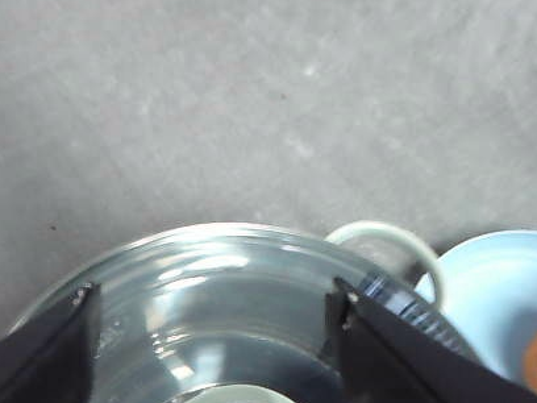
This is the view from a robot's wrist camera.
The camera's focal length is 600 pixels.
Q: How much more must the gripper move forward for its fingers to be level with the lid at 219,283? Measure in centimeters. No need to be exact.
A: 14
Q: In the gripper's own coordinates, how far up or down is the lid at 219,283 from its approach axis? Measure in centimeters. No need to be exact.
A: down by 8
